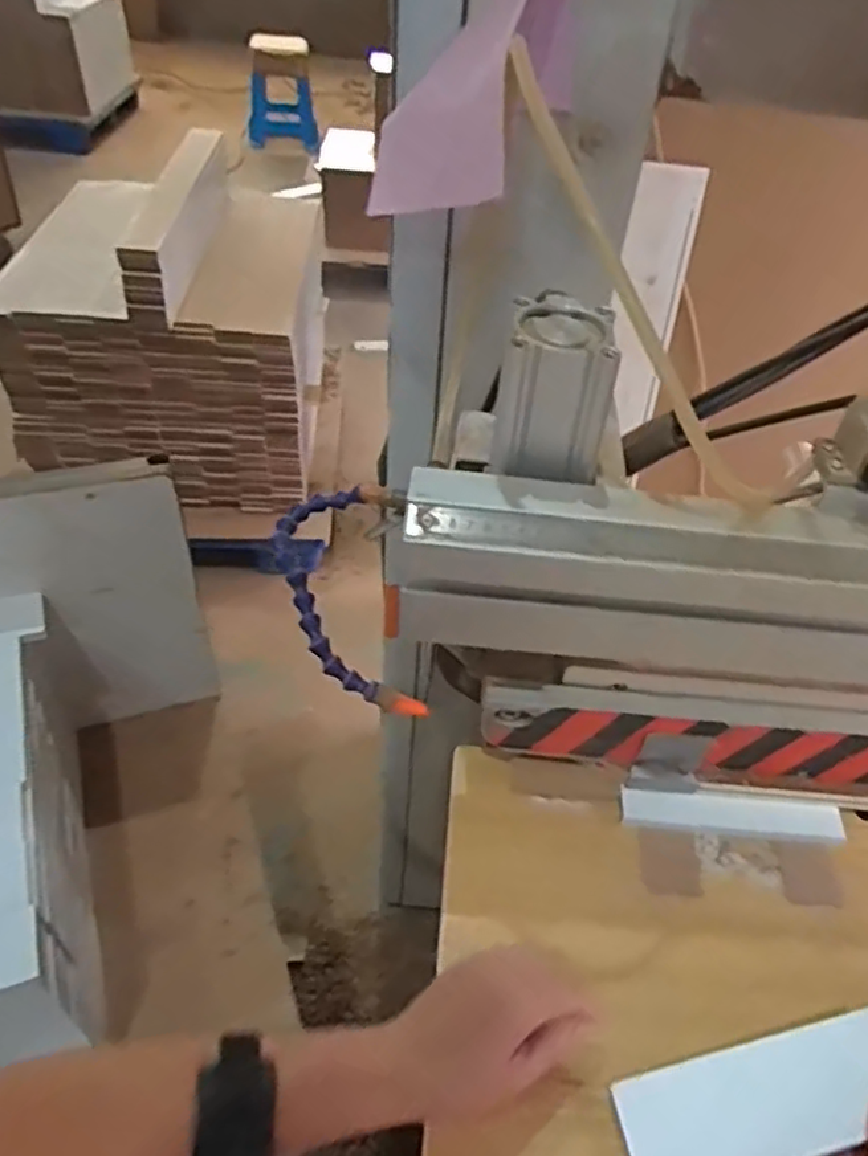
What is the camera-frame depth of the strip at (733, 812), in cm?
61.9
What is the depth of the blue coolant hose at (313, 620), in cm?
58.7
